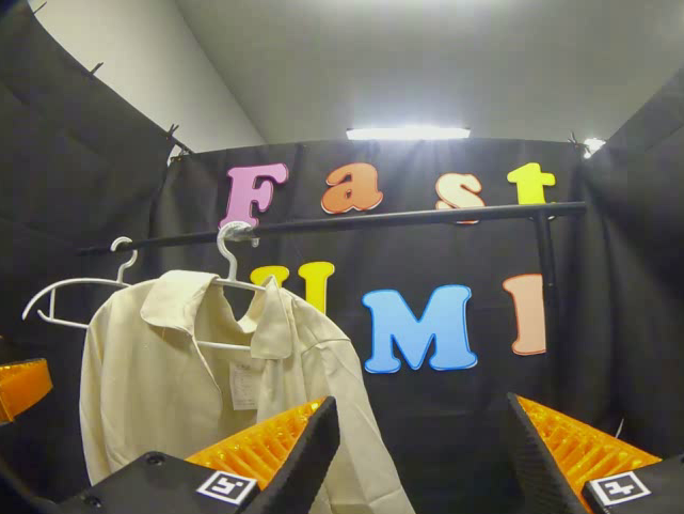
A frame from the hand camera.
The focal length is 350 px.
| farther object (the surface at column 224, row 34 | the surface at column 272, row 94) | the surface at column 272, row 94 |
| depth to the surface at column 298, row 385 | 454 mm |
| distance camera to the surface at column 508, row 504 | 741 mm |
